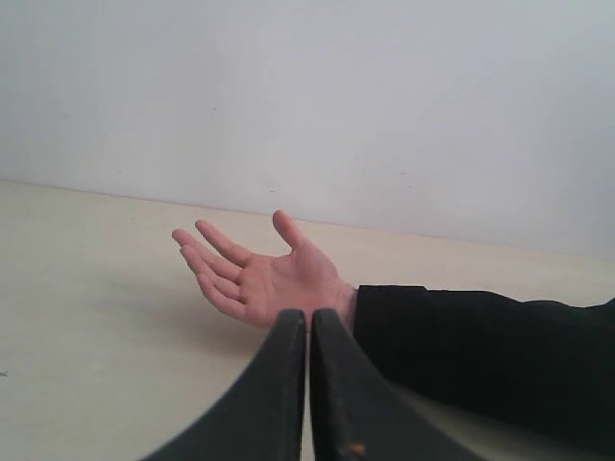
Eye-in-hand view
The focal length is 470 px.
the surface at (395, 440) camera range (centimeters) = 6.5
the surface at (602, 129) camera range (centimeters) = 62.4
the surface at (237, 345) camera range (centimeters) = 49.5
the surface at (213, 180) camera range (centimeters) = 73.5
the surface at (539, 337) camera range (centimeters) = 34.2
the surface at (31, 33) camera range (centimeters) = 65.8
